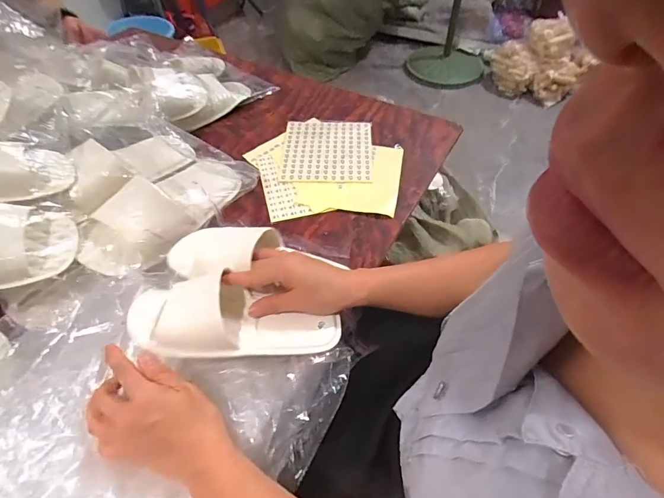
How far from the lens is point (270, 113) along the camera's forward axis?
0.772 meters

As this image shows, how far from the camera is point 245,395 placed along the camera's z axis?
41.6cm

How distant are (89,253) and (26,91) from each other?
0.982 feet

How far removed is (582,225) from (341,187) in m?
0.559

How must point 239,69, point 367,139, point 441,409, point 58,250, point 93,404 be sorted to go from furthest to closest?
point 239,69, point 367,139, point 58,250, point 93,404, point 441,409

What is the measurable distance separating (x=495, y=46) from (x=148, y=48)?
7.044ft

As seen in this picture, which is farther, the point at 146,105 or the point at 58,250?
the point at 146,105

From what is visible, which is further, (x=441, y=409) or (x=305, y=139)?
(x=305, y=139)

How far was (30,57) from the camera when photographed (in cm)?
75.5

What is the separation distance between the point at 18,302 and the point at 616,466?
23.02 inches

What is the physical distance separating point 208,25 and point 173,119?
211.2 centimetres

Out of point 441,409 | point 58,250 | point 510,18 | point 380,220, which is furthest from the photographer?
point 510,18

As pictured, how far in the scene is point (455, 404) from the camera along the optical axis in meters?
0.276

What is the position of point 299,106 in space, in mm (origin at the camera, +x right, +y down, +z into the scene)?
(-67, -288, 771)

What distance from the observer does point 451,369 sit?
0.305 metres

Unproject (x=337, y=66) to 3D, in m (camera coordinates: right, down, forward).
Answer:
(0.027, -0.993, 2.078)

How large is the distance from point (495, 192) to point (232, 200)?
4.253 ft

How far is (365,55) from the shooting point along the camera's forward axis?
2237 mm

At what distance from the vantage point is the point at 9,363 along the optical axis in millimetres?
397

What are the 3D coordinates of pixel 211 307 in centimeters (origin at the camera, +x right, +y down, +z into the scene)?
(-13.5, 6.5, 42.7)

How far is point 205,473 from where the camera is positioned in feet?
1.110

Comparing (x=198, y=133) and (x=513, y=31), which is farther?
(x=513, y=31)

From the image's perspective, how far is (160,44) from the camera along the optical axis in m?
0.858
